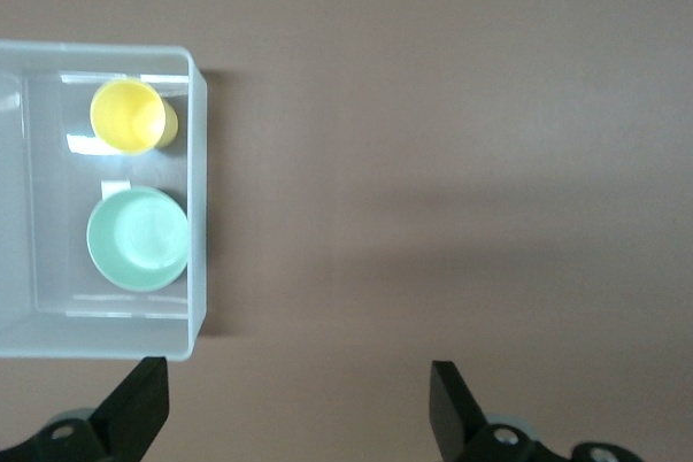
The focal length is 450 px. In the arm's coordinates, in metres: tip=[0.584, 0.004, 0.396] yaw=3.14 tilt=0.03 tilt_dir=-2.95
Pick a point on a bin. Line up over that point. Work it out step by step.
Bin: pixel (72, 341)
Going straight down, the gripper lands at: (310, 240)
Gap right in the image ≈ -0.267 m
Gap up in the image ≈ -0.097 m
Image right, in the arm's axes = (cos(yaw), sin(yaw)) = (cos(3.14), sin(3.14)) = (-1.000, 0.002)
Image up, in the arm's axes = (-sin(yaw), cos(yaw)) = (-0.002, -1.000)
Move = gap right × image right + gap up × image up = -0.267 × (-1.000, 0.002) + (-0.097) × (-0.002, -1.000) = (0.267, 0.096) m
Goal = tip + move = (0.584, 0.004) + (0.267, 0.096) = (0.851, 0.100) m
Distance to move = √(0.267² + 0.096²) = 0.284 m
Lined up before the move (within 0.02 m)? 0.284 ≥ 0.02, so no
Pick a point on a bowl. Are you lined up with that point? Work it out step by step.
Bowl: pixel (138, 238)
Going straight down, the gripper lands at: (310, 240)
Gap right in the image ≈ -0.213 m
Gap up in the image ≈ 0.009 m
Image right, in the arm's axes = (cos(yaw), sin(yaw)) = (cos(3.14), sin(3.14)) = (-1.000, 0.002)
Image up, in the arm's axes = (-sin(yaw), cos(yaw)) = (-0.002, -1.000)
Move = gap right × image right + gap up × image up = -0.213 × (-1.000, 0.002) + 0.009 × (-0.002, -1.000) = (0.213, -0.009) m
Goal = tip + move = (0.584, 0.004) + (0.213, -0.009) = (0.797, -0.005) m
Distance to move = √(0.213² + (-0.009)²) = 0.213 m
Lined up (within 0.02 m)? 0.213 ≥ 0.02, so no
